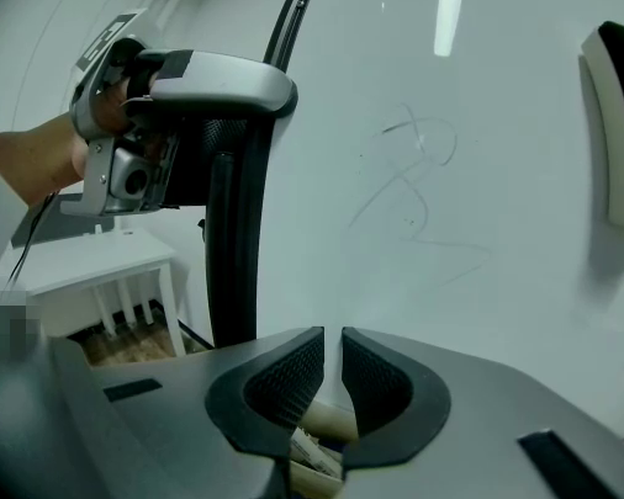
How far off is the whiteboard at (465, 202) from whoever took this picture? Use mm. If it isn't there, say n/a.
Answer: Roughly 74 mm.
